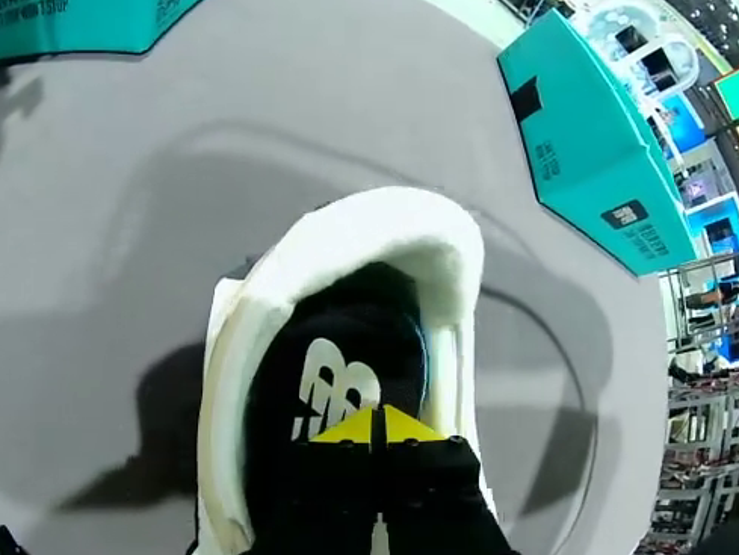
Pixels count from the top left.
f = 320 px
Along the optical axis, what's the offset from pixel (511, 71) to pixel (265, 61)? -162 millimetres
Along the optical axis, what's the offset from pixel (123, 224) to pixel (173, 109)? 27 millimetres
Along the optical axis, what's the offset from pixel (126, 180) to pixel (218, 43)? 50 millimetres
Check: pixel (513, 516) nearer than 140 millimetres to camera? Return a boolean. false
